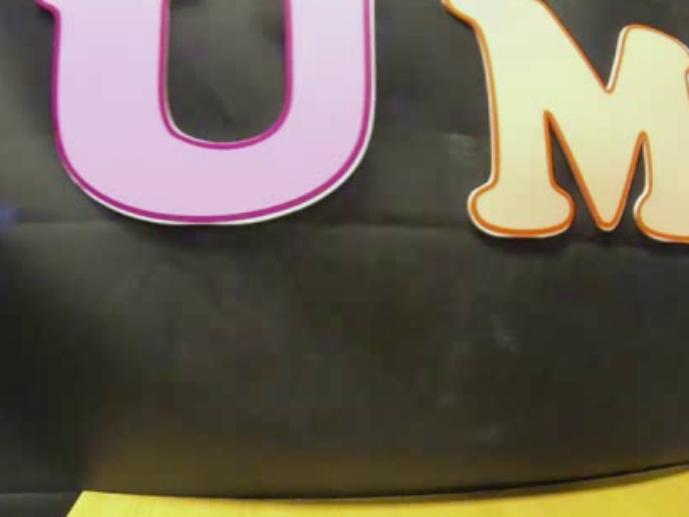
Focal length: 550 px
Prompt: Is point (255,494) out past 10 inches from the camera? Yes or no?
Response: yes

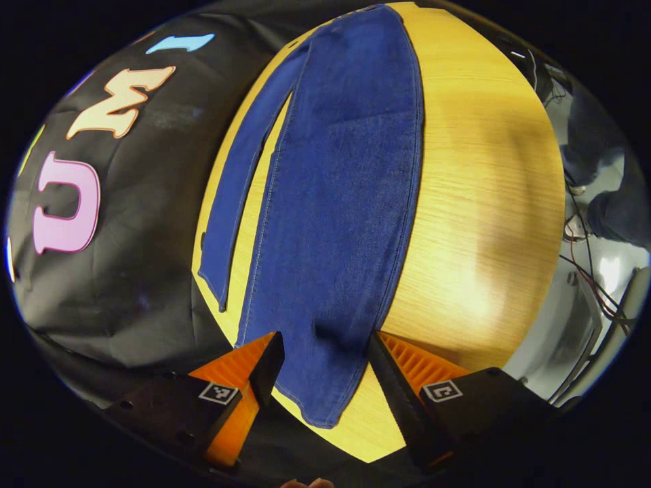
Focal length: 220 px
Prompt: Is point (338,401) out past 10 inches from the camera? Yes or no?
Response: no

